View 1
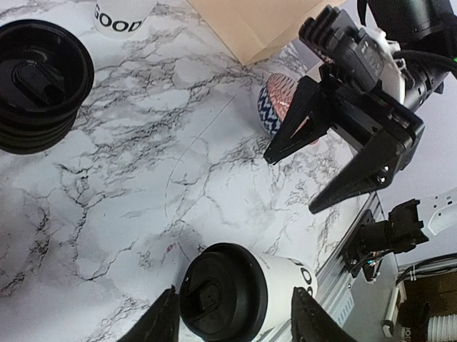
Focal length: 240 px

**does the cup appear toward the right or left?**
left

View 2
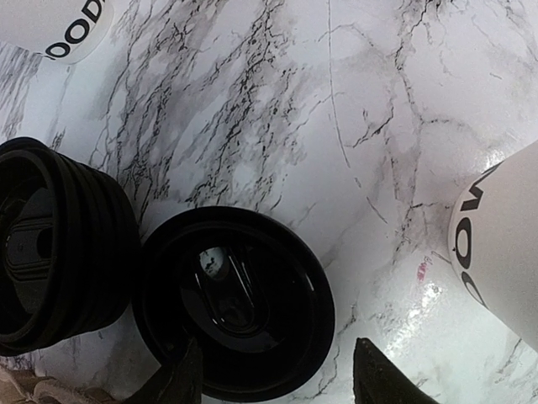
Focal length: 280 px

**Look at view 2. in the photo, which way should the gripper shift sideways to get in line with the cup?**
left

